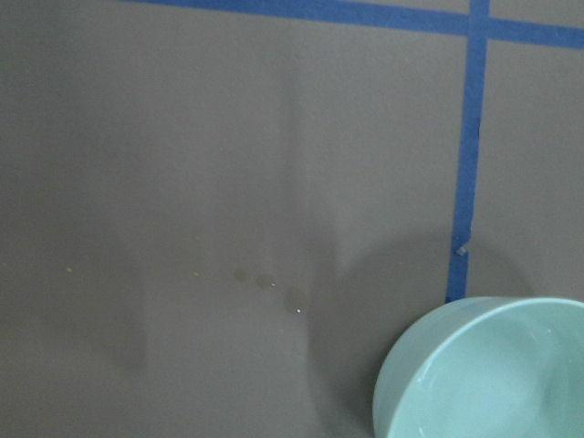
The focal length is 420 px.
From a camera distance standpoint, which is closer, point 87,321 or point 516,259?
point 87,321

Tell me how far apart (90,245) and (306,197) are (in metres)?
0.095

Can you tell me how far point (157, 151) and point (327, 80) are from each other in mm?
80

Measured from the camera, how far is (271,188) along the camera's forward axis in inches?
7.40

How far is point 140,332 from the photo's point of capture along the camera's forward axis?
18.6 cm

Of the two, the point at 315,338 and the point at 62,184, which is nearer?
the point at 62,184

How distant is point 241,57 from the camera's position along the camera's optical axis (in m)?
0.181

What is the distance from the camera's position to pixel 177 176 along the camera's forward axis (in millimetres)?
182

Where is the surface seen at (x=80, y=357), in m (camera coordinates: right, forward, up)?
(-0.091, 0.183, -0.059)

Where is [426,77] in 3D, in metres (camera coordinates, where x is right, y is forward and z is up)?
(0.061, 0.193, 0.066)

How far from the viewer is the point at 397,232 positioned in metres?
0.198

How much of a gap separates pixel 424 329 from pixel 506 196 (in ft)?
0.256

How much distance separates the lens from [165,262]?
0.184 meters

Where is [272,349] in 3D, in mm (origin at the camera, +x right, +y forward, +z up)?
(-9, 194, -59)

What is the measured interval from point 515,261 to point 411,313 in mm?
58

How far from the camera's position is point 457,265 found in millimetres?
204

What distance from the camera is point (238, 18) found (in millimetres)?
180

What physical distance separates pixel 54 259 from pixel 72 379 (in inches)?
2.08

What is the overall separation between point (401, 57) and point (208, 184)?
103 mm

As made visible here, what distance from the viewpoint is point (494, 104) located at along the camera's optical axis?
0.199m
